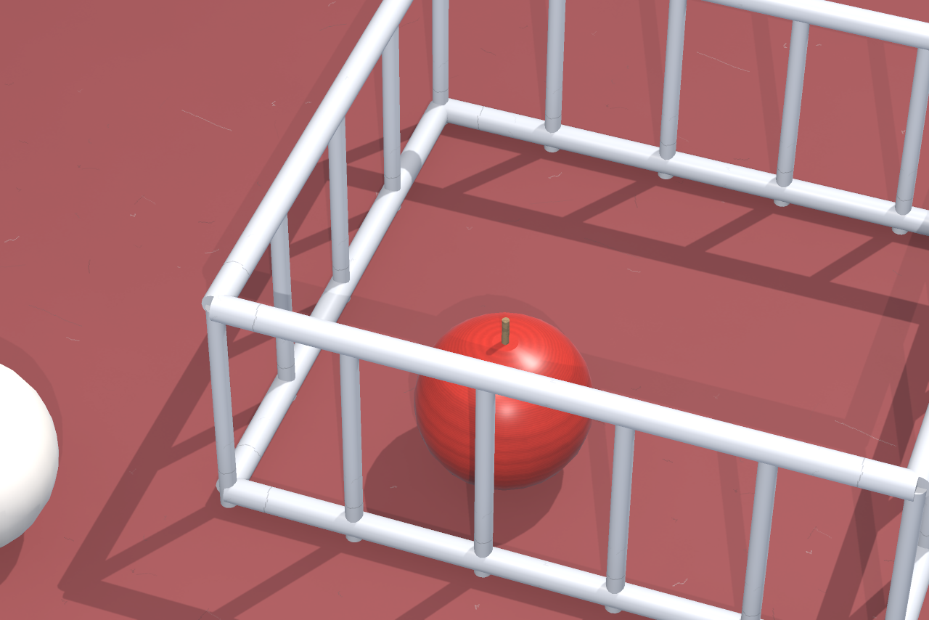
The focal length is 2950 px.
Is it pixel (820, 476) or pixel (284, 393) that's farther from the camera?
pixel (284, 393)
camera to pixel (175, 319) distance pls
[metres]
1.057
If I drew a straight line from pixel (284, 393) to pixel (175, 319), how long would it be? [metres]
0.063
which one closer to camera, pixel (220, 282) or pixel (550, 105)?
pixel (220, 282)
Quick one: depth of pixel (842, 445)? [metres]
1.014
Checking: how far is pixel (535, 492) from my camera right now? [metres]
0.998
